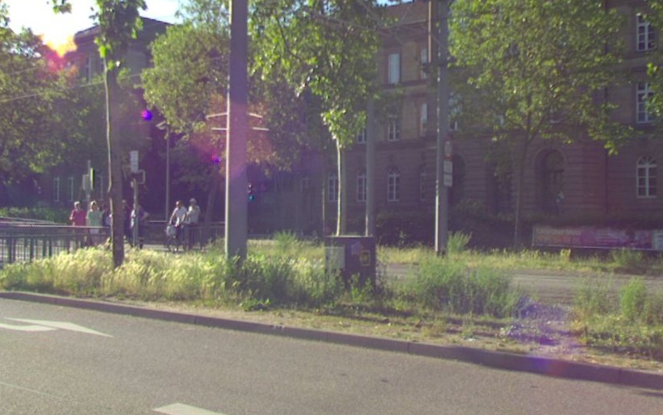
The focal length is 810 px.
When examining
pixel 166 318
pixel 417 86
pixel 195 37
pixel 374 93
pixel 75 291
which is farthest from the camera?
pixel 417 86

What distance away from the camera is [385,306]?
10.2m

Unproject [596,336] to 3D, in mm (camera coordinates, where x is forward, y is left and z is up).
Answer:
(8322, -2648, -1257)

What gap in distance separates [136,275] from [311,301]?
117 inches

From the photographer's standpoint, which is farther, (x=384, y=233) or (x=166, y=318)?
(x=384, y=233)

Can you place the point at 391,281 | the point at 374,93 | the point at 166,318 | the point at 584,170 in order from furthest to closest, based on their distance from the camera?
the point at 584,170, the point at 374,93, the point at 391,281, the point at 166,318

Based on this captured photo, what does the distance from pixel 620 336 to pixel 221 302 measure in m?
5.16

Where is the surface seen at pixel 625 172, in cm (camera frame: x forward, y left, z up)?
(5358, -1888, 217)

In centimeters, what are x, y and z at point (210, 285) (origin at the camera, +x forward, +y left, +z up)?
(1149, 173, -107)

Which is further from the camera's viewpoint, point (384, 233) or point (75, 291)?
point (384, 233)

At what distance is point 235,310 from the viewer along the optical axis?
1048 centimetres

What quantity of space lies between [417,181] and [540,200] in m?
12.1

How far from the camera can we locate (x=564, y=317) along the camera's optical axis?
966cm

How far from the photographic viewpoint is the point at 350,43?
80.3ft

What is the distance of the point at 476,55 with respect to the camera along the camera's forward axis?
99.8 ft

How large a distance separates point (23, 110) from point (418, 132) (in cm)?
2934

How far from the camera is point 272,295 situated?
36.3 ft

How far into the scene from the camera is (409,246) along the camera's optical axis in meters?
35.2

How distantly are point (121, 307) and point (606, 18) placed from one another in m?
24.5

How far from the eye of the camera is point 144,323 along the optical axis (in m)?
10.1

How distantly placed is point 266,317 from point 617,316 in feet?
13.5

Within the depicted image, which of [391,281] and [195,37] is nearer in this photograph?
[391,281]

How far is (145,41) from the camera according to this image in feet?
220
